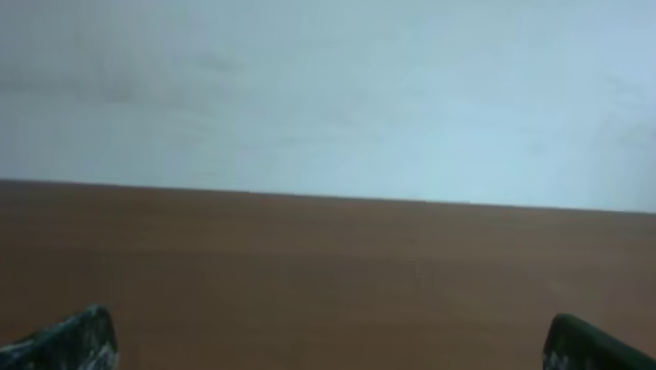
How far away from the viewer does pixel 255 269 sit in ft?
1.53

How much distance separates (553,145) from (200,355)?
1.803ft

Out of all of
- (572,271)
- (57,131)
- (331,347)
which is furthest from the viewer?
(57,131)

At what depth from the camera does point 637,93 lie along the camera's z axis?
0.62 metres

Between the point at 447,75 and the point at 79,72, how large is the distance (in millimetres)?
457

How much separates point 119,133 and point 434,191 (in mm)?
437

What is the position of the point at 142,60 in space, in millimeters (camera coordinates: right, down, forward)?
(-222, -150, 537)

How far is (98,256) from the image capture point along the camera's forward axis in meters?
0.46

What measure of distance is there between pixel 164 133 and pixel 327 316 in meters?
0.33

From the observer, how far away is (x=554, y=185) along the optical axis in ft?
2.20

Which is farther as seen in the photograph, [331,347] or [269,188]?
[269,188]

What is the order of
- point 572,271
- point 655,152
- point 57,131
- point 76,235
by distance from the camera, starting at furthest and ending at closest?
point 655,152, point 57,131, point 572,271, point 76,235

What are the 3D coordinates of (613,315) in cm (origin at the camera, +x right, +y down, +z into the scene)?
(29.8, 13.6, 45.8)

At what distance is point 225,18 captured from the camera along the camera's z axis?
1.729 ft

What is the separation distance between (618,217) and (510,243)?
244 millimetres

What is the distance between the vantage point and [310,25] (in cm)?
53.9

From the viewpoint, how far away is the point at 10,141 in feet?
1.84

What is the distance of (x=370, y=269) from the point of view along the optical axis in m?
0.49

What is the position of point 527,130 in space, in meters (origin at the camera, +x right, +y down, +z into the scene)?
(0.284, -0.078, 0.628)

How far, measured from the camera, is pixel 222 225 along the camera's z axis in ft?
1.76

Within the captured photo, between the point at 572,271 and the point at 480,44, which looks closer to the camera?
the point at 572,271

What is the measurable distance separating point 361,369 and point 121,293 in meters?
0.23

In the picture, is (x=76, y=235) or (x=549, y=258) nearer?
(x=76, y=235)
